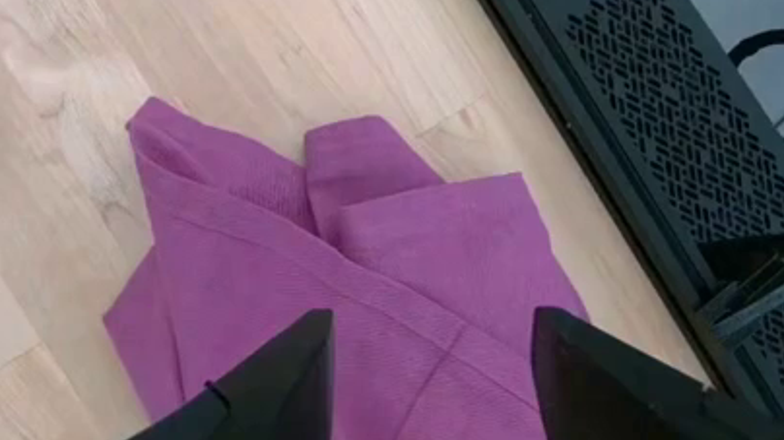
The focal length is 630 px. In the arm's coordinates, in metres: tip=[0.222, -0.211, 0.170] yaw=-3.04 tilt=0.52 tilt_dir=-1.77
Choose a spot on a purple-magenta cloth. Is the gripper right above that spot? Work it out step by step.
Purple-magenta cloth: pixel (352, 280)
Going straight down, the gripper lands at: (328, 322)
Offset right in the image: about 0.006 m
Offset up in the image: about 0.018 m
Image right, in the arm's axes = (cos(yaw), sin(yaw)) = (cos(-3.04), sin(-3.04)) = (-0.995, -0.101)
Image up, in the arm's axes = (-sin(yaw), cos(yaw)) = (0.101, -0.995)
Move = offset right * image right + offset up * image up = 0.006 * (-0.995, -0.101) + 0.018 * (0.101, -0.995) = (-0.004, -0.019) m
Target = tip + move = (0.222, -0.211) + (-0.004, -0.019) = (0.218, -0.230) m
Distance to move = sqrt((-0.004)^2 + (-0.019)^2) = 0.019 m
Lined up (within 0.02 m)? 0.019 < 0.02, so yes
